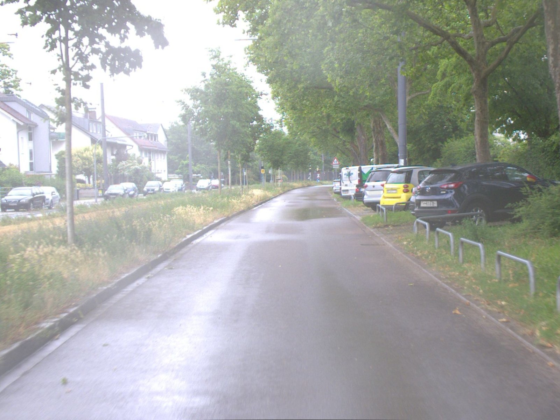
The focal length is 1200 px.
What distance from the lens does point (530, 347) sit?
33.2 feet

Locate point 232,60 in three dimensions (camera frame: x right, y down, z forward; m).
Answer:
(-1.99, -6.24, 50.44)

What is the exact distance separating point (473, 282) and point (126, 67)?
261 inches

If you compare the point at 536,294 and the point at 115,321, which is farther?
the point at 536,294

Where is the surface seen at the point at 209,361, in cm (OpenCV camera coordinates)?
(-56, 118, 944)

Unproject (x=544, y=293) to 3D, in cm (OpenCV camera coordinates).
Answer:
(278, 88, 1260)

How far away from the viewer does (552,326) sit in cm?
1066

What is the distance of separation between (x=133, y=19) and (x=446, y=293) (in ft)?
22.5

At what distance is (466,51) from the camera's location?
40.1 m

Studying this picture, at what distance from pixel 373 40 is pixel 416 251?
1829 cm

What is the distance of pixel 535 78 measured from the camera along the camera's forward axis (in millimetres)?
41902

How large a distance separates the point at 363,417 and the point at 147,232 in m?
14.3

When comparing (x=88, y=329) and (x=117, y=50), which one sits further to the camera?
(x=117, y=50)

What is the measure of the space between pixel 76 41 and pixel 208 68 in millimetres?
33123

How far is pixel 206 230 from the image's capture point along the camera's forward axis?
1104 inches

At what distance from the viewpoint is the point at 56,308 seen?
11.8m

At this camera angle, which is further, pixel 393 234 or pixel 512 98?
pixel 512 98

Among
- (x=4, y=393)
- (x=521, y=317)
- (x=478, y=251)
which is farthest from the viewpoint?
(x=478, y=251)

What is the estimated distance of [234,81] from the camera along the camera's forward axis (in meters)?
49.9

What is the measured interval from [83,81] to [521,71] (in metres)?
26.7

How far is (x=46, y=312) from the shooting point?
11445 millimetres

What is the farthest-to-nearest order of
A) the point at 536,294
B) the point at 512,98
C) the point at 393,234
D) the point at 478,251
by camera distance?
the point at 512,98
the point at 393,234
the point at 478,251
the point at 536,294

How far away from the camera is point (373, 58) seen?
1510 inches
